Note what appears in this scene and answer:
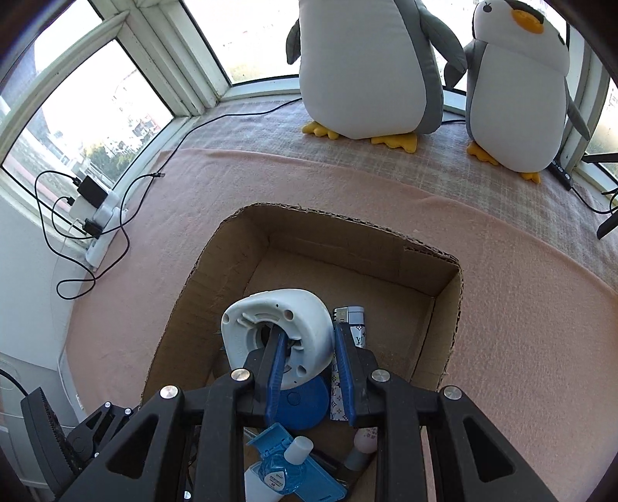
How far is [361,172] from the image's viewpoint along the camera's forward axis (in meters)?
0.234

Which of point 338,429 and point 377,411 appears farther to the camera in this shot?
point 338,429

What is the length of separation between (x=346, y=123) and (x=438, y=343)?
0.246m

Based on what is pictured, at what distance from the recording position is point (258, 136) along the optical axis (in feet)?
1.051

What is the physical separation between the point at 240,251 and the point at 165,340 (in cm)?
9.5

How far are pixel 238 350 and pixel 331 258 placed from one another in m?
0.103

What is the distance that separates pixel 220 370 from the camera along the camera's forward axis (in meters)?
0.187

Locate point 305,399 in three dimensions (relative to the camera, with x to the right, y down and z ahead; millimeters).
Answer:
(-3, 91, 148)

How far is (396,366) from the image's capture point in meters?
0.151

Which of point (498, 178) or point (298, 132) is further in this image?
point (298, 132)

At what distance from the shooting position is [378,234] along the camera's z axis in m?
0.136

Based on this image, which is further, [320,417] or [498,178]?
[498,178]

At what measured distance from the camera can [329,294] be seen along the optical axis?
187 millimetres

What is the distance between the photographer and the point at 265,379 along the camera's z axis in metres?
0.079

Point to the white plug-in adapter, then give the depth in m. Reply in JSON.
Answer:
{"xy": [315, 331], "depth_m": 0.109}

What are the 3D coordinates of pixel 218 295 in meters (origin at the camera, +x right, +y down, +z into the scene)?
(-0.075, 0.022, 0.185)

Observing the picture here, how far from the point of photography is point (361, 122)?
0.231 m

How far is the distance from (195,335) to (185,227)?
0.168m
